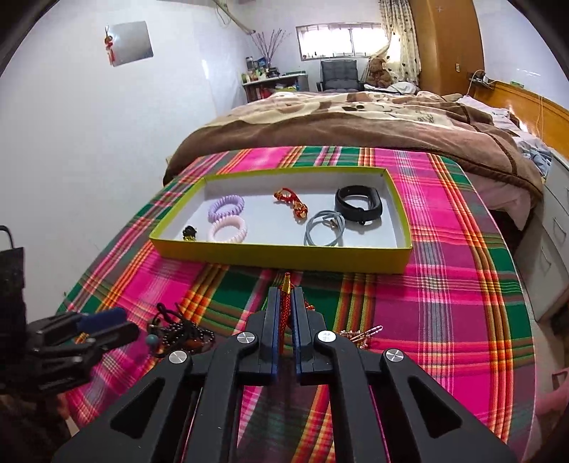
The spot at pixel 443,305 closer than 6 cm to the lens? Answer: no
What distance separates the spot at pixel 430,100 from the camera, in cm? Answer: 93 cm
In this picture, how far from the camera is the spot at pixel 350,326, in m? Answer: 0.15 m
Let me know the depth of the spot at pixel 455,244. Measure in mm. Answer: 184 mm
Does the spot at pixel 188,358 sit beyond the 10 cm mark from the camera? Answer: no
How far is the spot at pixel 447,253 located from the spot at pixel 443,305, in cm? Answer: 6 cm
